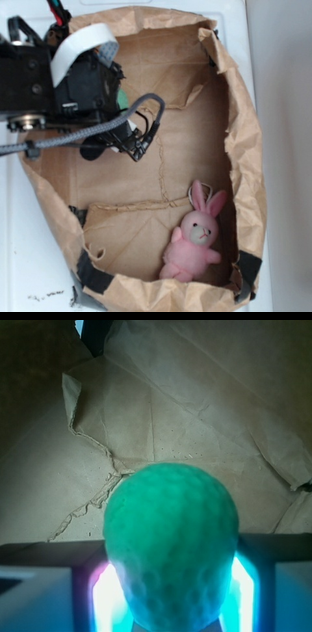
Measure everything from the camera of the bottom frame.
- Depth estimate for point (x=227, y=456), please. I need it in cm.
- Looking through the camera, point (x=227, y=456) is about 12.7 centimeters away.
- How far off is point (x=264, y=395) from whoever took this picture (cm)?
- The z-distance from the camera to point (x=264, y=395) is 10.5 centimeters.
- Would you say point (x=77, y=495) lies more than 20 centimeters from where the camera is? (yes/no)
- No.
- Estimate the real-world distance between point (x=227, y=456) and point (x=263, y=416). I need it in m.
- Between point (x=227, y=456) and point (x=263, y=416), the distance is 0.029 meters.
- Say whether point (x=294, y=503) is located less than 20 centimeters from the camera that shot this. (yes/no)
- Yes.
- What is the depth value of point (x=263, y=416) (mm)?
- The range from the camera to point (x=263, y=416) is 113 millimeters.
